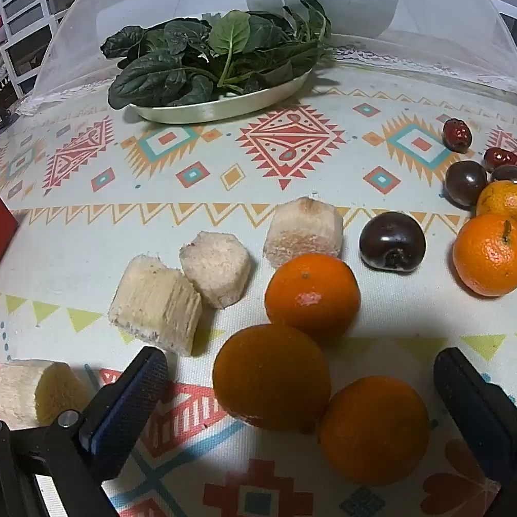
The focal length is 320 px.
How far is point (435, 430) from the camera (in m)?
0.097
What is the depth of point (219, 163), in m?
0.185
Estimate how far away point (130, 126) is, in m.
0.222
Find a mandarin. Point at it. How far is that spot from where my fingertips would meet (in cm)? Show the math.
Where the fingertips would meet: at (301, 340), depth ≈ 13.1 cm
Mandarin: at (314, 295), depth ≈ 10.1 cm
Forward = object depth - fingertip depth = 10.1 - 13.1 = -3.0 cm
Right of the fingertips ≈ 0.4 cm
Down from the fingertips ≈ -2.3 cm
Distance = sqrt(forward^2 + right^2 + down^2) = sqrt((-3.0)^2 + 0.4^2 + (-2.3)^2) = 3.8 cm
